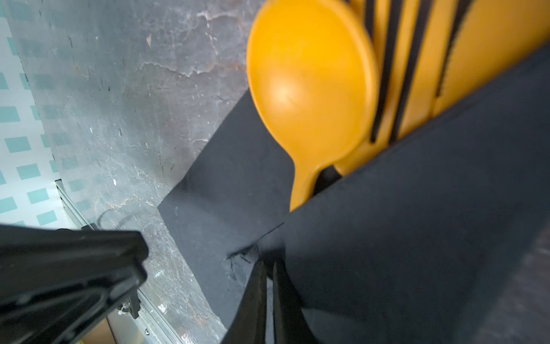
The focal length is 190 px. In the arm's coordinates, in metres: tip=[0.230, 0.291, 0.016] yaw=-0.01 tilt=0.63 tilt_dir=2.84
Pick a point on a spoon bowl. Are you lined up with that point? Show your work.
Spoon bowl: at (306, 83)
Spot straight below the gripper: (272, 268)
Error right in the picture ≈ 0.020 m
Error up in the picture ≈ 0.080 m
Picture right, in the arm's axes = (cos(yaw), sin(yaw)) = (cos(-0.01), sin(-0.01)) = (1.000, -0.010)
Picture up, in the arm's axes = (-sin(yaw), cos(yaw)) = (0.010, 1.000)
Move = error right * picture right + error up * picture up = 0.020 * (1.000, -0.010) + 0.080 * (0.010, 1.000) = (0.021, 0.080) m
New position = tip + move = (0.230, 0.291) + (0.021, 0.080) = (0.251, 0.371) m
Distance to move = sqrt(0.021^2 + 0.080^2) = 0.083 m
Lined up (within 0.02 m)? 0.083 >= 0.02, so no
